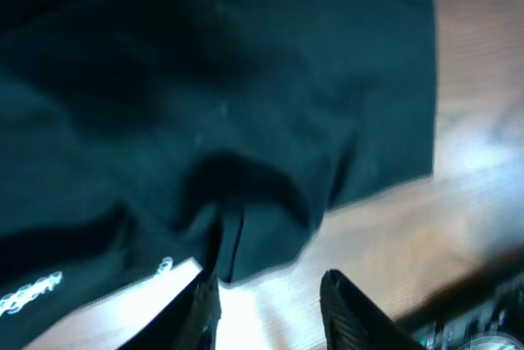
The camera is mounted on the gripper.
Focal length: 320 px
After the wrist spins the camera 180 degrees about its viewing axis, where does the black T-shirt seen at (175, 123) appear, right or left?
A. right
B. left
A. right
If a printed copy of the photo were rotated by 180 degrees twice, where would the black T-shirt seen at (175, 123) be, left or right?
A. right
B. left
B. left
